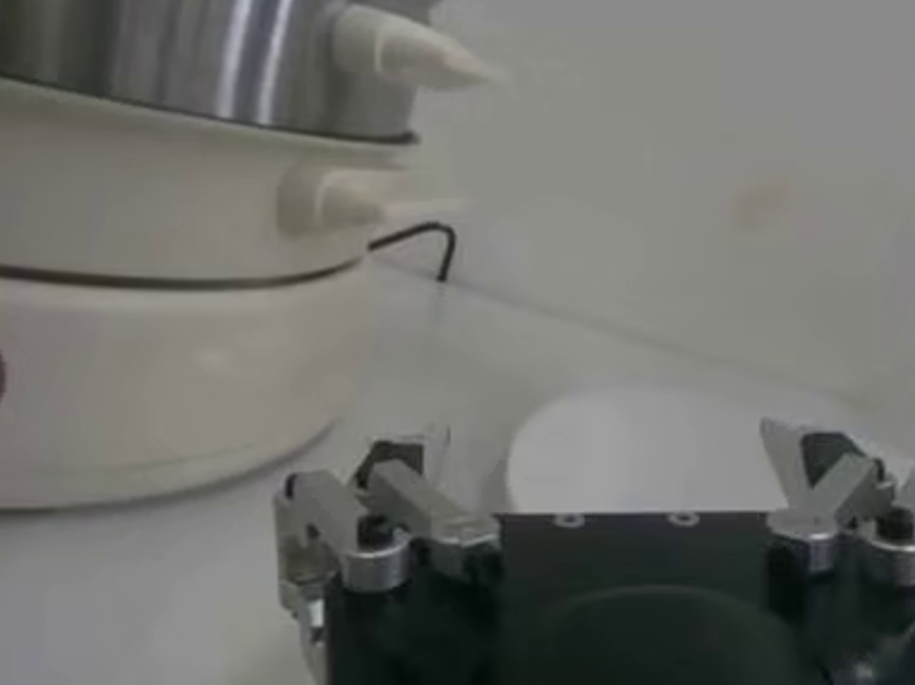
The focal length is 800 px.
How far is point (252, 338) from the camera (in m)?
0.296
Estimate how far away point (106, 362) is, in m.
0.259
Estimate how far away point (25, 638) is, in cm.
22.7
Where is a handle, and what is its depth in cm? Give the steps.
Position in the image: (386, 46)
Endpoints: (408, 86), (425, 24)
Apparent span = √((425 − 408)² + (86 − 24)²) = 64 px
Real span ≈ 2.3 cm
Distance from the camera = focal length × real span / apparent span = 800 × 2.3 / 64 = 28.7 cm
